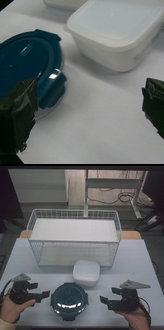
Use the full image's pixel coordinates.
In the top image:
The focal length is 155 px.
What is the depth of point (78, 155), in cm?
19.3
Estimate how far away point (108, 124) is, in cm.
20.3
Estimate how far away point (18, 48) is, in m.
0.238
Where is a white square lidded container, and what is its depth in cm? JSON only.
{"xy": [120, 30], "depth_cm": 20.2}
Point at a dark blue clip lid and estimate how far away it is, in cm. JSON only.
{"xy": [15, 72], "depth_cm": 20.9}
